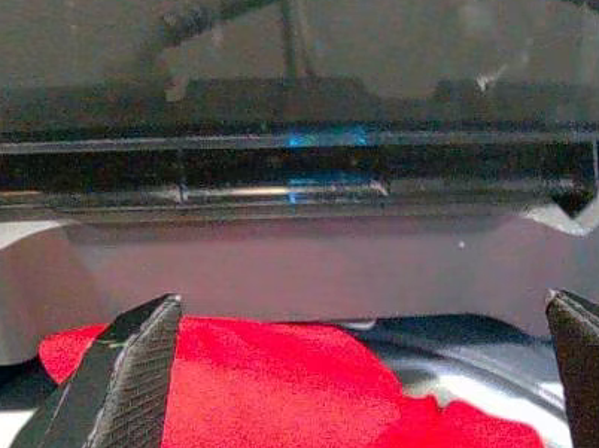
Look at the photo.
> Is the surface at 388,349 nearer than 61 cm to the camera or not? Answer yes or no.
yes
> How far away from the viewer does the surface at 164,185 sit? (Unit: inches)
11.2 in
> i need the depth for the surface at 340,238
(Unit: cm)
29.8 cm
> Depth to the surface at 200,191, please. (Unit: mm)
287 mm
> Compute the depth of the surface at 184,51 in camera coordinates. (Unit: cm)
27.0 cm
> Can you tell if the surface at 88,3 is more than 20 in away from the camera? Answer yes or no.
no
